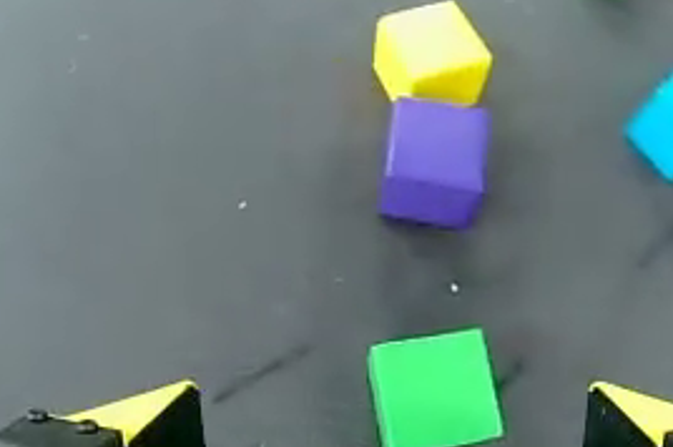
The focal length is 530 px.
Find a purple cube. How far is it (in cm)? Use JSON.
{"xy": [433, 184], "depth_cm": 15.5}
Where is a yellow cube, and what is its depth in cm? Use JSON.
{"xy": [433, 53], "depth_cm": 17.4}
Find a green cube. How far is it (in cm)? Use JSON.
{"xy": [433, 385], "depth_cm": 13.0}
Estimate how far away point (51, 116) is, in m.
0.18
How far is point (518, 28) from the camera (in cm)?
22.7
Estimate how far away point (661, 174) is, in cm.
20.5
